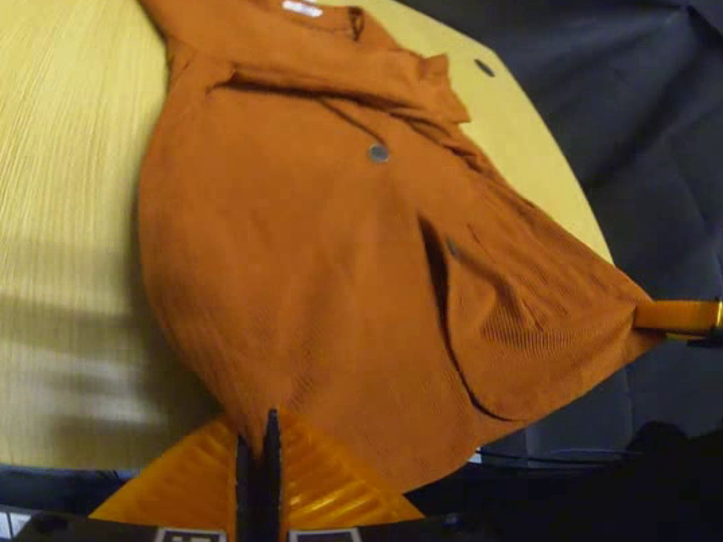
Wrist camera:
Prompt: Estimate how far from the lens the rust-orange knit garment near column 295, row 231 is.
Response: about 0.291 m

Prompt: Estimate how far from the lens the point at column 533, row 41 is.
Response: about 0.834 m

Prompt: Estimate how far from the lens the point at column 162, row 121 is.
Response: about 0.267 m

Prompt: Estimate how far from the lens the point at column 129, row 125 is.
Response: about 0.262 m

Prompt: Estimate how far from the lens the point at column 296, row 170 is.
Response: about 0.320 m

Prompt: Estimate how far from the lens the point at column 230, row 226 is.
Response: about 0.259 m

